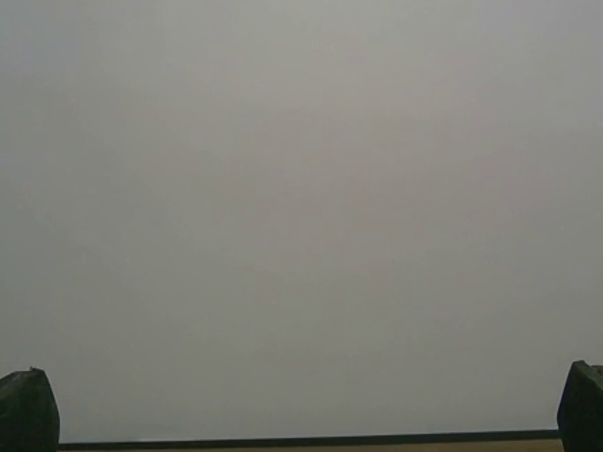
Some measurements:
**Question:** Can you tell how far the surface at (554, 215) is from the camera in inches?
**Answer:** 25.7

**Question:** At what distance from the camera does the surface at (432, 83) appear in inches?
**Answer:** 22.9

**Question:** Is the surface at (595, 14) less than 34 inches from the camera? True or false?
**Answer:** True.

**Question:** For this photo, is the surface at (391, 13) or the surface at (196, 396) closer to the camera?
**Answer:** surface at (391, 13)

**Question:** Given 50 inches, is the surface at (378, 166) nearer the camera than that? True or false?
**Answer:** True.

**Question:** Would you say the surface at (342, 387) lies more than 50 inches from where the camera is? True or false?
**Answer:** False.

